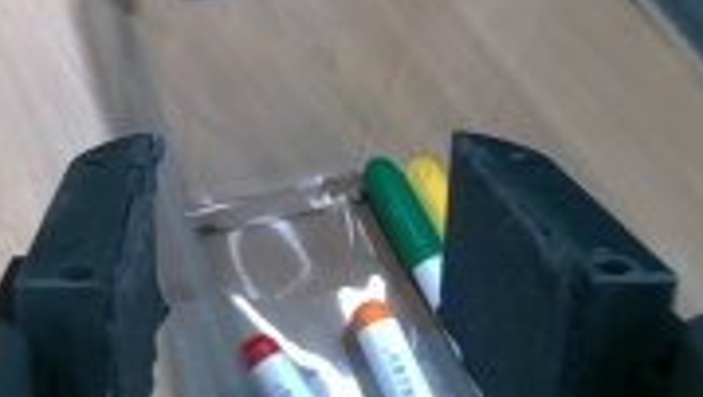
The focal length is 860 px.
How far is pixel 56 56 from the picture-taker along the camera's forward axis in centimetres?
34.5

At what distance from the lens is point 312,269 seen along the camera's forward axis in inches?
12.70

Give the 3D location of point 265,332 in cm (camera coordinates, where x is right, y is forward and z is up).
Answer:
(-3.2, 30.4, -4.7)

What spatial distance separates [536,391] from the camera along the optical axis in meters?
0.083

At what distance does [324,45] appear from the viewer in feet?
0.941

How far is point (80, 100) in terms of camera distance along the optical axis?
33.6 cm

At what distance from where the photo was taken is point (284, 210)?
333 mm

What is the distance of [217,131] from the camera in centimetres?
29.9

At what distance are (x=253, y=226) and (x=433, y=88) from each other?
85 millimetres

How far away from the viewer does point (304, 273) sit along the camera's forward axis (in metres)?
0.321

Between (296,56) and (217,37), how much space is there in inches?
1.35

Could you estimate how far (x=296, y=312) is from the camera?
1.023 feet

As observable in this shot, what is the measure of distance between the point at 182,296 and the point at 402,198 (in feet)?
0.592

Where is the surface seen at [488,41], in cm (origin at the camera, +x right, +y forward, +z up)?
(4.6, 30.1, 5.5)

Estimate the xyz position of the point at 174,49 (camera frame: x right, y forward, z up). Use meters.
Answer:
(-0.054, 0.254, 0.045)

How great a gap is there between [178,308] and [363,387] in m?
0.151

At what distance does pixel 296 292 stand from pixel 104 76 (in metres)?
0.145
